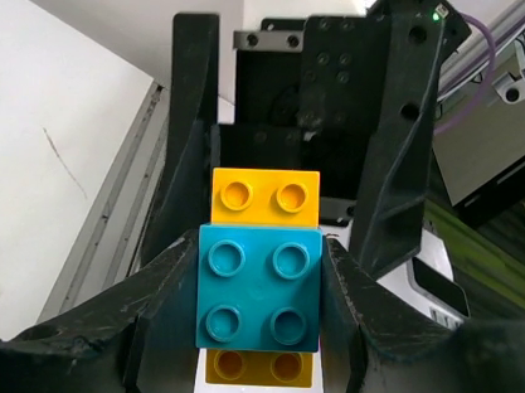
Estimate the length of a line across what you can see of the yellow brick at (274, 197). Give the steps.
Real size ≈ 3.1 cm
Edges: (213, 195), (317, 199)
Size in the image = sqrt((317 - 213)^2 + (199 - 195)^2) = 104 px
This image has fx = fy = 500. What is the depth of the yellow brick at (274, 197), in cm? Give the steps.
Distance from the camera = focal length * real size / size in the image = 500 * 3.1 / 104 = 14.9 cm
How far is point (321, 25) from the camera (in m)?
0.222
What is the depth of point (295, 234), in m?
0.130
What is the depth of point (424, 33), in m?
0.204
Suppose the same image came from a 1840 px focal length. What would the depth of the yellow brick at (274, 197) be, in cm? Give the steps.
Distance from the camera = focal length * real size / size in the image = 1840 * 3.1 / 104 = 54.8 cm
